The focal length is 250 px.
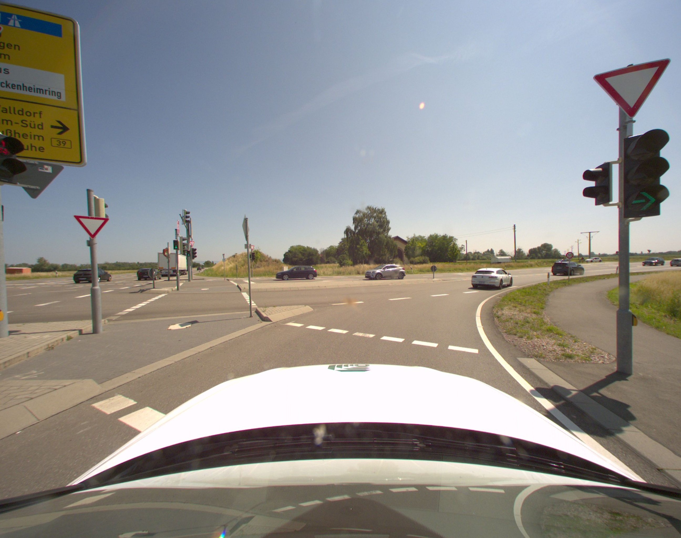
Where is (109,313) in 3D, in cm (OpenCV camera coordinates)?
(-788, 152, 853)

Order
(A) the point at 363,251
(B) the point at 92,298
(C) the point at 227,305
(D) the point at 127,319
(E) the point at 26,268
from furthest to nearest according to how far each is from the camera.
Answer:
(E) the point at 26,268 → (A) the point at 363,251 → (B) the point at 92,298 → (C) the point at 227,305 → (D) the point at 127,319

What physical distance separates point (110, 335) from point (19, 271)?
64.9 meters

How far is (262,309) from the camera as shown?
853cm

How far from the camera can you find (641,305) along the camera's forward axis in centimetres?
1146

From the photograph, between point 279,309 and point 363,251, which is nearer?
point 279,309

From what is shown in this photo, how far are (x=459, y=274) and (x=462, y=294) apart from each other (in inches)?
851

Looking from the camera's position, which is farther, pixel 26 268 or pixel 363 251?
pixel 26 268

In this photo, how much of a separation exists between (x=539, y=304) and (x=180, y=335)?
13.7m

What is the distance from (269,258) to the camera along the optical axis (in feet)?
191

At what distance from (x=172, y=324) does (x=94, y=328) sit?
1698 mm

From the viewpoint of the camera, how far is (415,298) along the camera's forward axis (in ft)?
41.5

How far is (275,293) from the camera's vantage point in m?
14.5

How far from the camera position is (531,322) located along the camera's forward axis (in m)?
7.00

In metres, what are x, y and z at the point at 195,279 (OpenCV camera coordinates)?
(-17.37, 1.37, 29.57)

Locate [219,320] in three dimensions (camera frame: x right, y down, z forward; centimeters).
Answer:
(-359, 150, 730)

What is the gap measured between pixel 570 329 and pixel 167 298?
16.0 meters

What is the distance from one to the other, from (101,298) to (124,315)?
708 cm

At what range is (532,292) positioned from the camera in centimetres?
1516

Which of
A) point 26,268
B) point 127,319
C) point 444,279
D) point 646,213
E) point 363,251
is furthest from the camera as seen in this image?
point 26,268

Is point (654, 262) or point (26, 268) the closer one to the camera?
point (26, 268)

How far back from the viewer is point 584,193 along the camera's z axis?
13.5 feet

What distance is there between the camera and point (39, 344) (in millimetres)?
4726
